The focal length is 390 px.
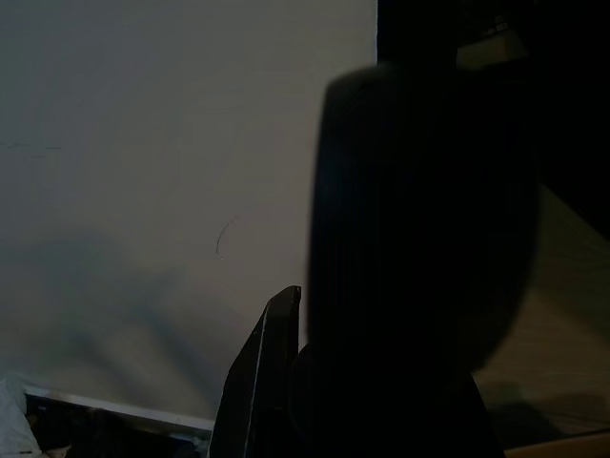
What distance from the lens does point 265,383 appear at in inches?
3.01

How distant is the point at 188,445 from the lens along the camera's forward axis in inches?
26.37

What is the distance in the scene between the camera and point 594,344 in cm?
83.2

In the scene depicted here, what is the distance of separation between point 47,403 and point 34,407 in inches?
0.70

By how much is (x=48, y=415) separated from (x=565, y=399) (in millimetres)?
1070

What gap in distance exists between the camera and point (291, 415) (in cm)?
7.0

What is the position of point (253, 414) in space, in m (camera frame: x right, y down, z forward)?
(-0.010, 0.034, 0.069)

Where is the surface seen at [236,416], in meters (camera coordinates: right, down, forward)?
(-0.013, 0.036, 0.071)

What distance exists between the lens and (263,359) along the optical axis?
8.3 centimetres

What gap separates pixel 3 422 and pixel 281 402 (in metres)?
0.79

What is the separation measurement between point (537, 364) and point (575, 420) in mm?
212

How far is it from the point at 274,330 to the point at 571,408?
43.25 inches

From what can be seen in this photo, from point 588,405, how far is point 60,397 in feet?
3.65

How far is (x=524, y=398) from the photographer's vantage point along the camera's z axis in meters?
0.89

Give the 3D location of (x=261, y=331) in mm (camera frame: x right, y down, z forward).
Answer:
(-11, 26, 92)

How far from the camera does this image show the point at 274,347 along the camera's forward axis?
8.6 cm

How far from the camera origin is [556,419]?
0.92 metres

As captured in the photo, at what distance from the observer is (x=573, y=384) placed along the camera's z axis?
86.3 cm
